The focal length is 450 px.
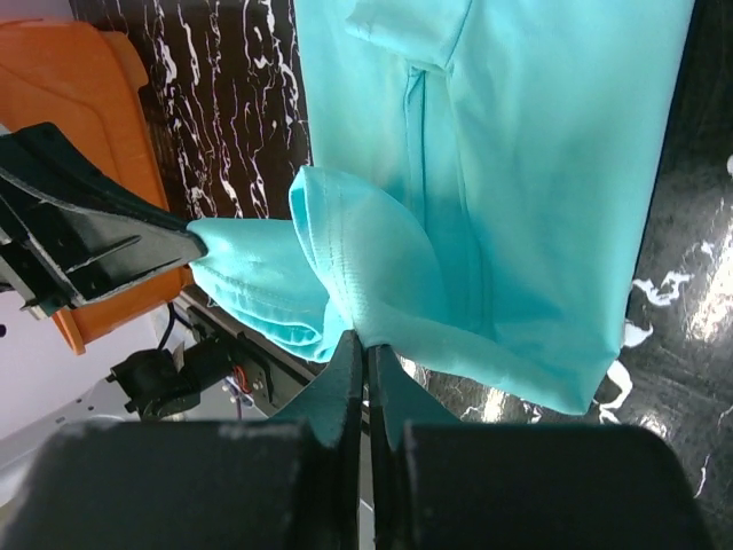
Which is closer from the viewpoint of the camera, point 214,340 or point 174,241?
point 174,241

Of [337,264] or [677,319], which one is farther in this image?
[677,319]

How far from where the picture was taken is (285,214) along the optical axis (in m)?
0.418

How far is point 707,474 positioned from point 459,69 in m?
0.253

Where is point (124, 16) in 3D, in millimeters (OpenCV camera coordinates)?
(-267, -285, 479)

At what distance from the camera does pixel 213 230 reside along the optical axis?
251 millimetres

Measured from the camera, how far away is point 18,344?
0.721m

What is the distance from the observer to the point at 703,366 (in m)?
0.220

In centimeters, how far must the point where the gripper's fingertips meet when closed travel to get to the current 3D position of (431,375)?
23.2

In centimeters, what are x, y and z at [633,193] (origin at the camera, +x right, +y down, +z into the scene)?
(12.0, -4.0, 20.3)

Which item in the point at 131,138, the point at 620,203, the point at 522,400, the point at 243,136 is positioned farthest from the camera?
the point at 131,138

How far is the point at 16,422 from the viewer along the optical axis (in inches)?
29.59

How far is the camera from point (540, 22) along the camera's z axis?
0.660 ft

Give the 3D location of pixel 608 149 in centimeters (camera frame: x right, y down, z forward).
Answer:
(10.9, -6.0, 20.4)

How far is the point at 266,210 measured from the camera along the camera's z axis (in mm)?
437

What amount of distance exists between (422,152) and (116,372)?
1.550ft

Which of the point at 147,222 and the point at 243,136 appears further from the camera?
the point at 243,136

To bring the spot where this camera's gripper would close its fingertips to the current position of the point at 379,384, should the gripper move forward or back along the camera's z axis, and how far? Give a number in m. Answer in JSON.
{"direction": "back", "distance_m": 0.052}

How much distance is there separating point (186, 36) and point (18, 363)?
0.632 metres

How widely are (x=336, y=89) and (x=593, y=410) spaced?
0.264 m

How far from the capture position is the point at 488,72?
22.3cm

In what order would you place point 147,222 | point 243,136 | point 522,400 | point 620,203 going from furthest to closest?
point 243,136, point 522,400, point 147,222, point 620,203

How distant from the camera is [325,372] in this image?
10.5 centimetres

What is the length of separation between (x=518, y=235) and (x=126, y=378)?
503 mm

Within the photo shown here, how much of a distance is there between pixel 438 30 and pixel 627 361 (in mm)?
203

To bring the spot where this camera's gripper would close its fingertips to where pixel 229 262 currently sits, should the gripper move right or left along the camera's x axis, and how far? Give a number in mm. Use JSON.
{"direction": "left", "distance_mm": 77}

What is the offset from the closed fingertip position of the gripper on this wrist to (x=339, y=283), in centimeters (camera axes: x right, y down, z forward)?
(-0.9, -1.8, 0.8)
